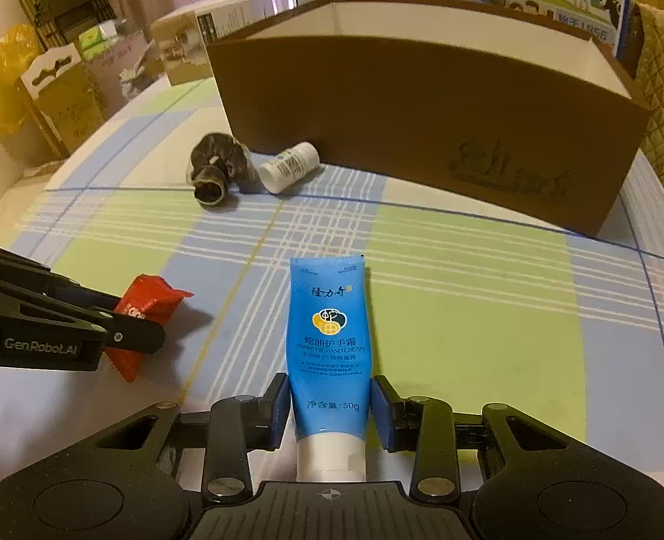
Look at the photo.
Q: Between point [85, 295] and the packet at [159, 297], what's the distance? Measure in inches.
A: 2.2 inches.
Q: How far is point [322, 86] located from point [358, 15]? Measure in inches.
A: 10.6 inches.
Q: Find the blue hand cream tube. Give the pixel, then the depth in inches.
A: [329, 321], 6.0 inches
